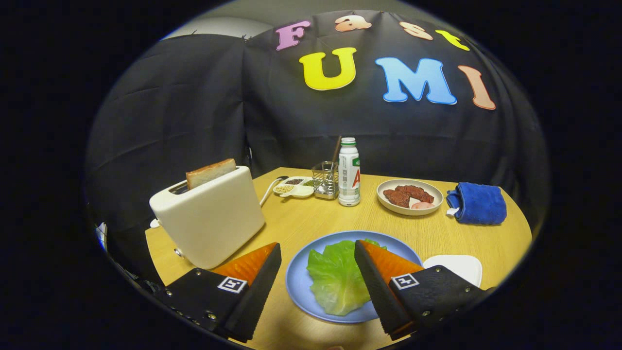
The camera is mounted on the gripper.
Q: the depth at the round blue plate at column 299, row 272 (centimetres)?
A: 21.4
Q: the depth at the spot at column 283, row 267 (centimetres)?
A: 24.4
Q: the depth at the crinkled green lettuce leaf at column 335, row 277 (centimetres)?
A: 19.0
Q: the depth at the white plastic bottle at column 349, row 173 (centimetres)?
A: 40.1
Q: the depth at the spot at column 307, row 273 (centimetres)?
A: 21.6
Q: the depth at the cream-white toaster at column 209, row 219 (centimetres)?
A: 21.6
